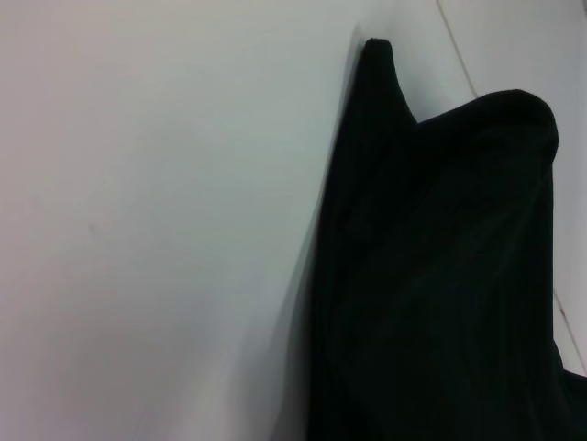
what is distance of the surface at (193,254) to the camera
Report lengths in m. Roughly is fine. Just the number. 0.16
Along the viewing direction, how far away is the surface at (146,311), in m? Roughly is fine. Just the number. 0.14
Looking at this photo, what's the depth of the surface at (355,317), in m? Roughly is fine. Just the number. 0.21
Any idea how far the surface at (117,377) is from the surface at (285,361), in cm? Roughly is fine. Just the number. 7
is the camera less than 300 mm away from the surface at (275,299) Yes.
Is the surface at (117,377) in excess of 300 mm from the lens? No.
